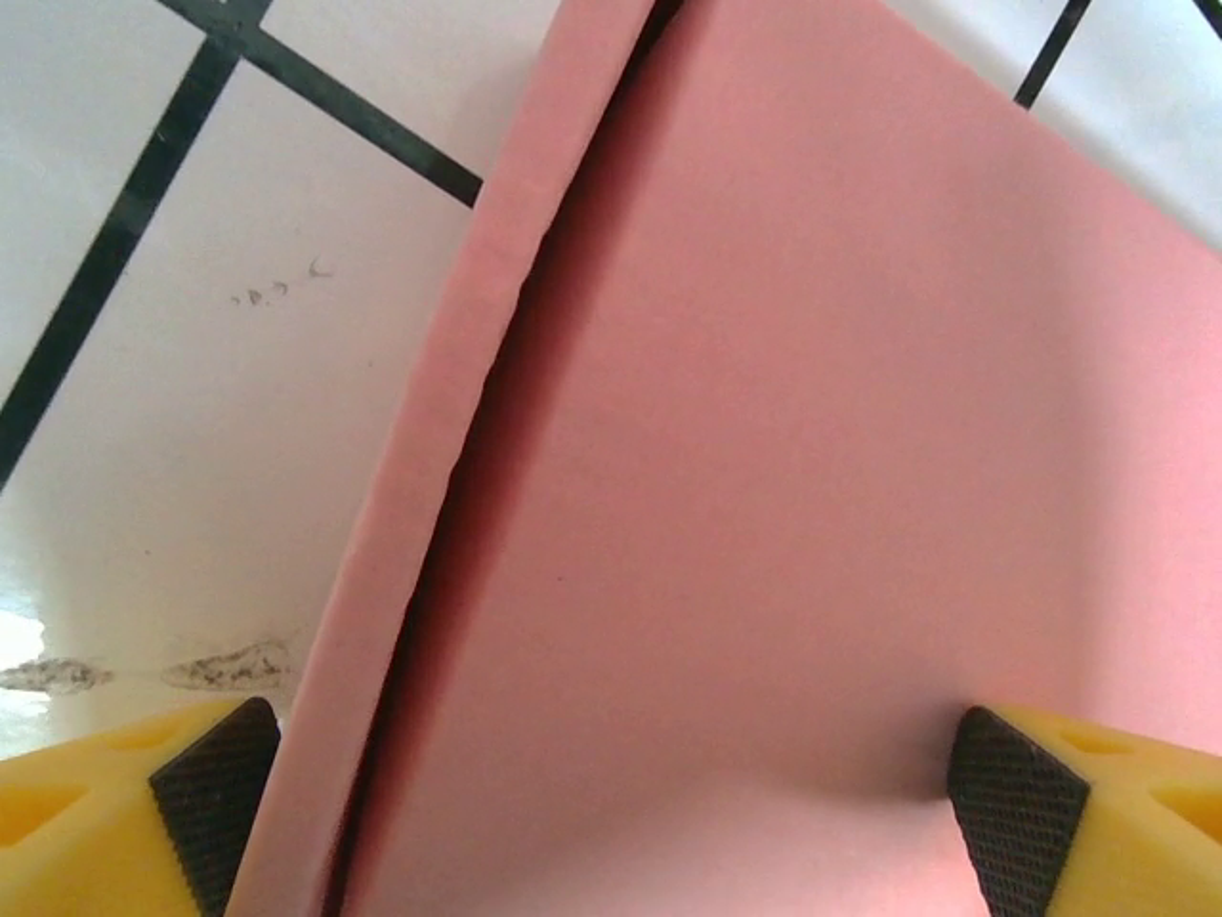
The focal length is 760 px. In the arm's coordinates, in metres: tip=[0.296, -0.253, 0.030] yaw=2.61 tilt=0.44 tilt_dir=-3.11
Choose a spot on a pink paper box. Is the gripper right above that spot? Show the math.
Pink paper box: at (837, 444)
Spot straight below the gripper: (615, 733)
Error right in the image ~ 0.034 m
Error up in the image ~ 0.033 m
Image right, in the arm's axes = (cos(yaw), sin(yaw)) = (cos(2.61), sin(2.61)) = (-0.862, 0.507)
Image up, in the arm's axes = (-sin(yaw), cos(yaw)) = (-0.507, -0.862)
Move = error right * image right + error up * image up = 0.034 * (-0.862, 0.507) + 0.033 * (-0.507, -0.862) = (-0.046, -0.011) m
Goal = tip + move = (0.296, -0.253) + (-0.046, -0.011) = (0.250, -0.264) m
Distance to move = sqrt((-0.046)**2 + (-0.011)**2) = 0.047 m
Lined up (within 0.02 m)? 0.047 >= 0.02, so no
